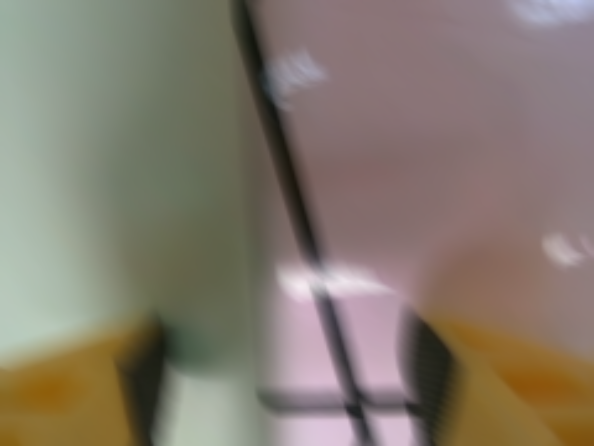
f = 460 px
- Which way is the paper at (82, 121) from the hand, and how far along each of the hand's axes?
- To get to the paper at (82, 121): 4.4 cm to the left, 3.8 cm up and 2.5 cm forward.
